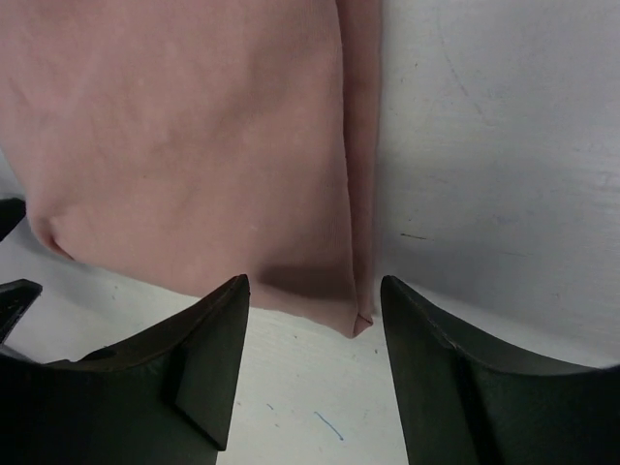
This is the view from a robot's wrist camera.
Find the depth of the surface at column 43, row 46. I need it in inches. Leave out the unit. 6.4
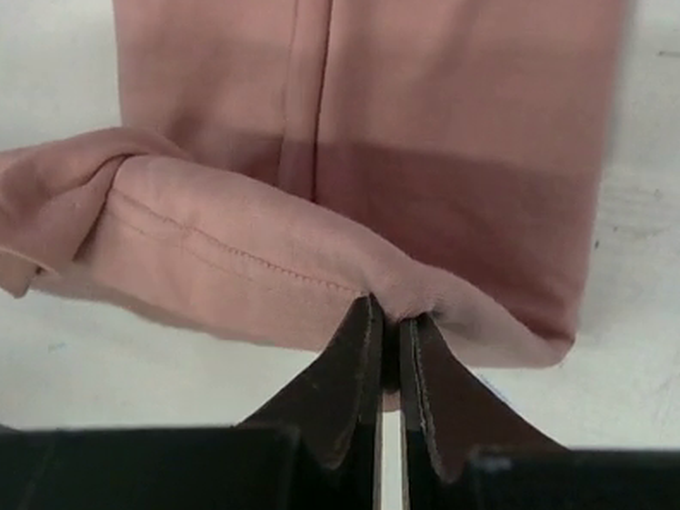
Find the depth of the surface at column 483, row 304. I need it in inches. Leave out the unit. 6.5
